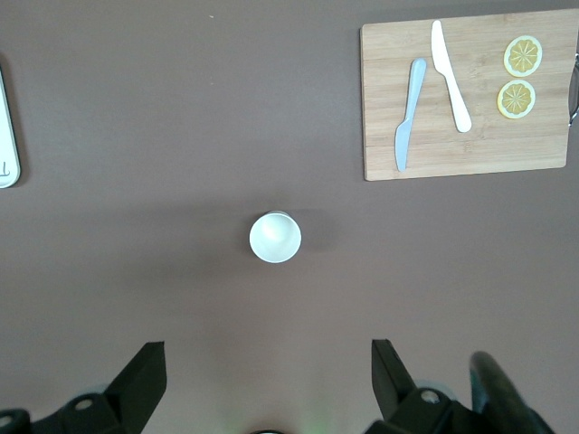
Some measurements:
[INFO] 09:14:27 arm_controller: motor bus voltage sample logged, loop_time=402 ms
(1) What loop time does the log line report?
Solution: 402 ms
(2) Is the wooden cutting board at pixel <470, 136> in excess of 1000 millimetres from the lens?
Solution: nope
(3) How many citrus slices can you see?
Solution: There are two citrus slices.
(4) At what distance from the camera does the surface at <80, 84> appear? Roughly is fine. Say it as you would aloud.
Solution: five hundred fifty-six millimetres
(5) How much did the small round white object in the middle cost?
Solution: I can't tell its price from a photo.
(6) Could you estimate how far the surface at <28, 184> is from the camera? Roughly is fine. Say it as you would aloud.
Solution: five hundred eighty-seven millimetres
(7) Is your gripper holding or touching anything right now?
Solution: No, my gripper isn't holding or touching anything that I can see.
